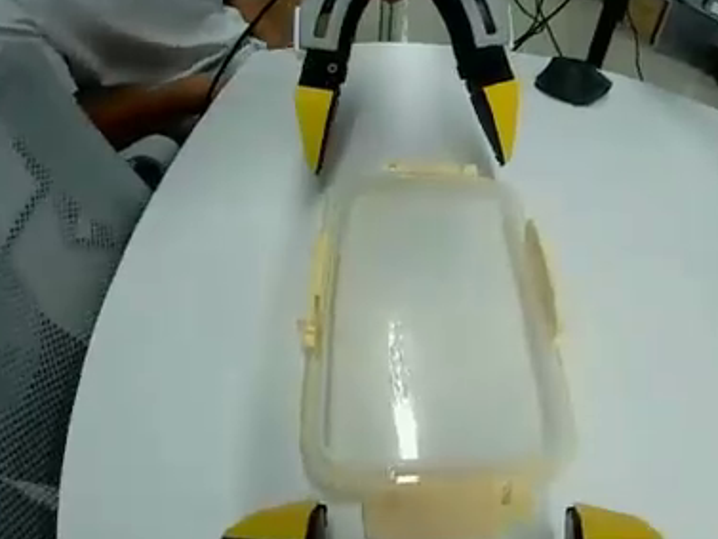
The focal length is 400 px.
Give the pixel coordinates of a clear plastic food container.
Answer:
[427,339]

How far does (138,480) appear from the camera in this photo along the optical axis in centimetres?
14.1

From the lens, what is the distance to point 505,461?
14.0cm

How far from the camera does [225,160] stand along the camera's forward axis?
276mm

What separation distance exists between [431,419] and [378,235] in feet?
0.347

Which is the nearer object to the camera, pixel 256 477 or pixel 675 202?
pixel 256 477

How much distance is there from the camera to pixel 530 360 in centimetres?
16.8

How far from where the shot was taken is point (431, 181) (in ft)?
0.817

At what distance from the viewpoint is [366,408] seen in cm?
15.9

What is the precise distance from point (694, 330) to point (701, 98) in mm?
3686

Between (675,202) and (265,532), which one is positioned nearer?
(265,532)

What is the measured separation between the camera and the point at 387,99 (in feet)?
1.056

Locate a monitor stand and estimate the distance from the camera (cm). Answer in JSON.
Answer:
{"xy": [589, 77], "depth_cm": 32.6}

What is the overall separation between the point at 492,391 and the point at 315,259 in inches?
4.28

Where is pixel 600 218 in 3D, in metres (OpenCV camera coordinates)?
(0.156, -0.038, 0.228)

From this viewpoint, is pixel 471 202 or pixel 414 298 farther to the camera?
pixel 471 202

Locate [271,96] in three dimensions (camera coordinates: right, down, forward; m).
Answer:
(-0.085, -0.157, 0.338)

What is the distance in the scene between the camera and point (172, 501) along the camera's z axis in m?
0.136

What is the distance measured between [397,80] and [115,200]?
0.858 ft
